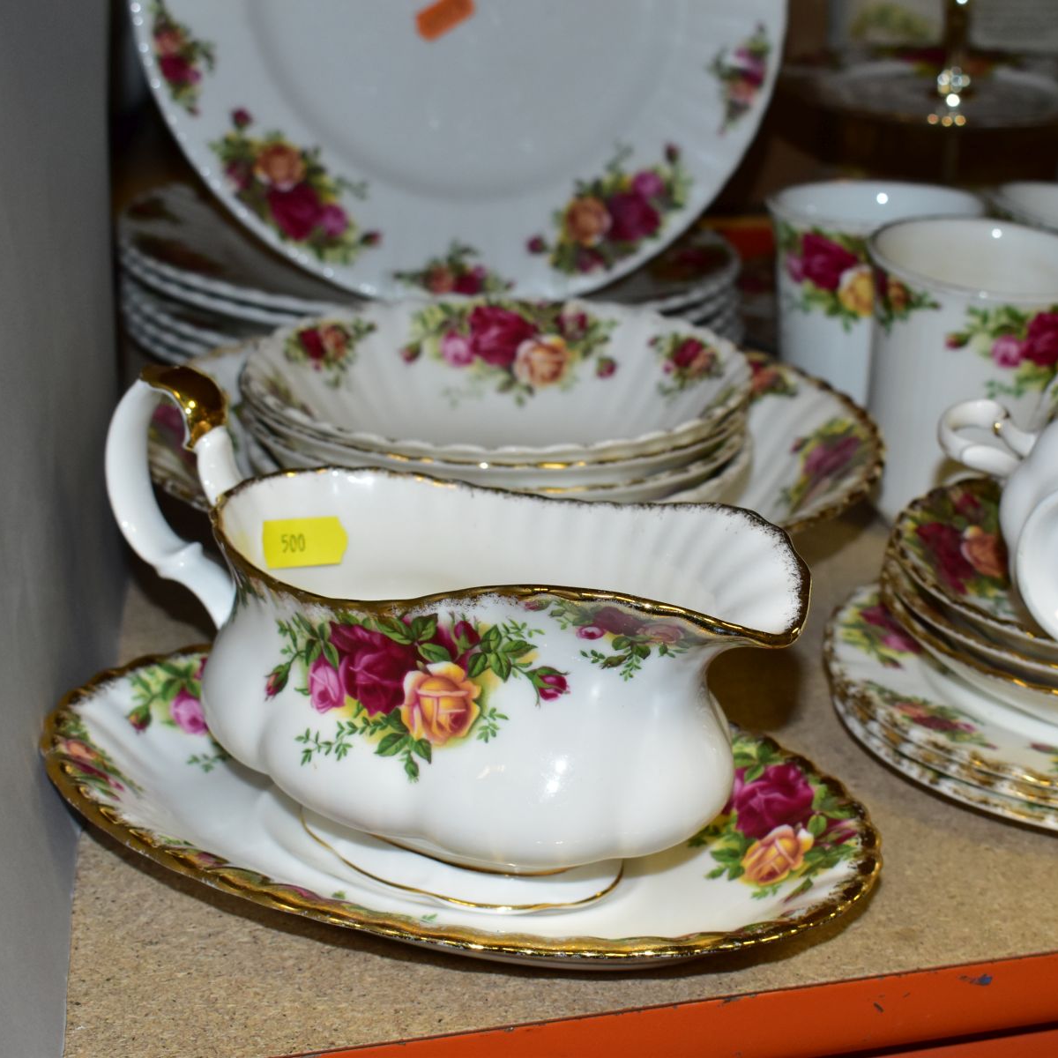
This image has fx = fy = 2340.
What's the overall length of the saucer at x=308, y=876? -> In real life, the saucer at x=308, y=876 is about 8.8 inches long.
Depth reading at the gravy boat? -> The gravy boat lies at roughly 23.9 inches from the camera.
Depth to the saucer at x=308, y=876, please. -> The saucer at x=308, y=876 has a depth from the camera of 25.2 inches.
